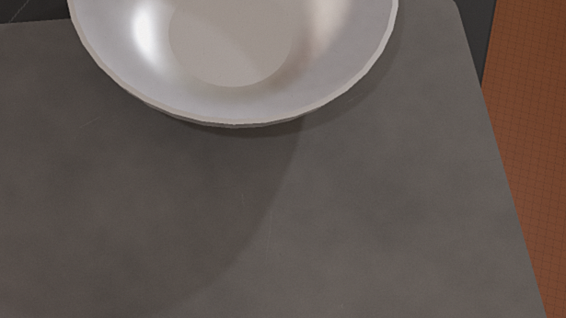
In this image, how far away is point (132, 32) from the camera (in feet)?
1.55

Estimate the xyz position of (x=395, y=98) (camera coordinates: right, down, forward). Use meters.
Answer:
(0.066, -0.035, 0.483)

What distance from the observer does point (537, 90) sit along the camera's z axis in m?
1.54

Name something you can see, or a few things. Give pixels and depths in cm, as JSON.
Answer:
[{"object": "bowl", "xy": [234, 28], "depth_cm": 48.9}]

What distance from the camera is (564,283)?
1.38 m

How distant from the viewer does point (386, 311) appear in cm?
42.7

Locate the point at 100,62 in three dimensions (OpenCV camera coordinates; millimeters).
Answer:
(-92, -49, 410)

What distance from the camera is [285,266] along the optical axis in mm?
432

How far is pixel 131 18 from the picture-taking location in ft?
1.56

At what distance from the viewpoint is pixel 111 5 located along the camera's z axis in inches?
18.31

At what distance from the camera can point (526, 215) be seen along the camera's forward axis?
142.7cm
